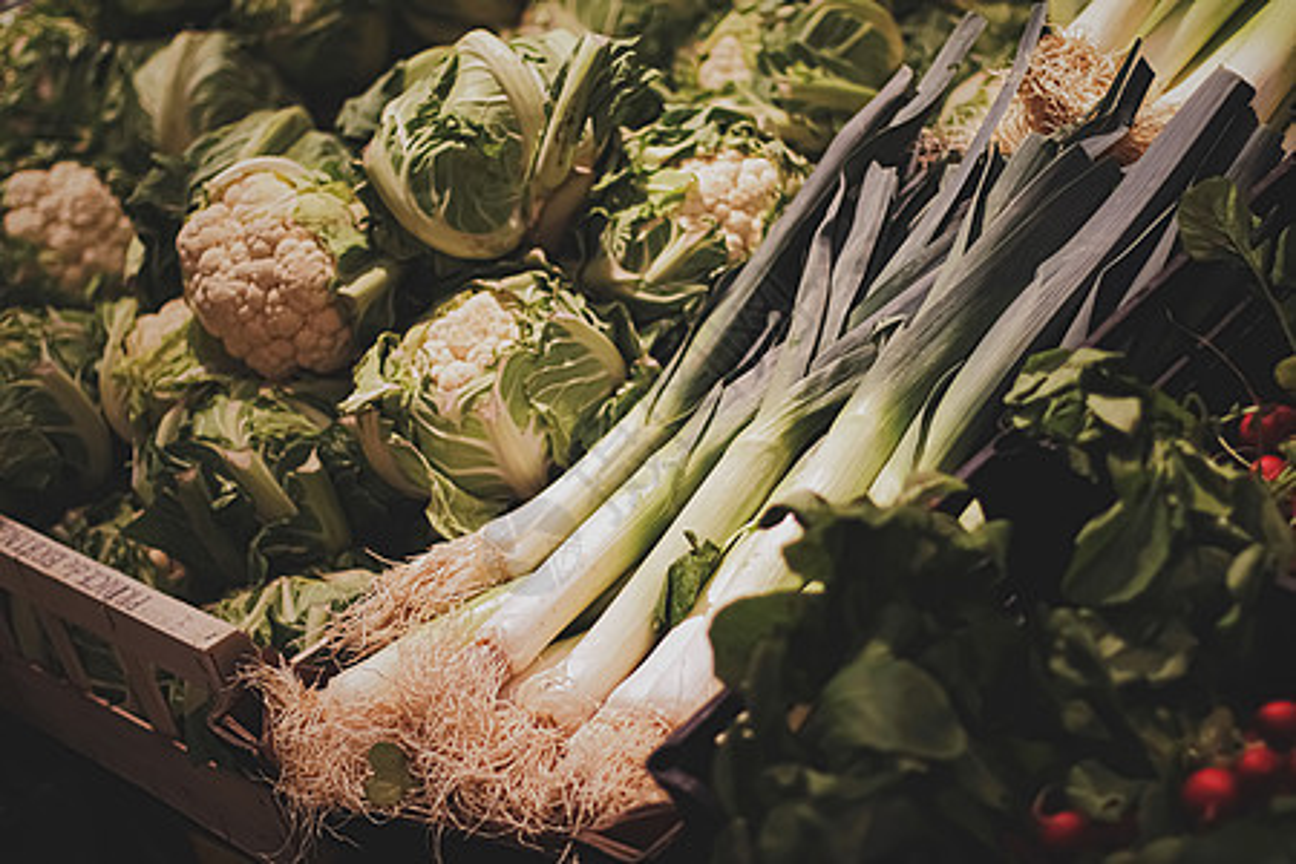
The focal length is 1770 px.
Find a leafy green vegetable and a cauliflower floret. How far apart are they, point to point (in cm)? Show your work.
Leafy green vegetable: at (488, 396), depth ≈ 111.9 cm
Cauliflower floret: at (263, 280), depth ≈ 119.9 cm
Offset across the image ≈ 17.8 cm
Depth offset = 119.9 - 111.9 = 8.0 cm
Total distance = √(offset across the image² + depth offset²) = √(17.8² + 8.0²) = 19.5 cm
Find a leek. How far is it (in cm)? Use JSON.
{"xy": [646, 419], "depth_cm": 111.4}
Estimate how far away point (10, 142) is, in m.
1.528
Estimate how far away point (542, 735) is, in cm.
96.9
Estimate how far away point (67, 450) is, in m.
1.354
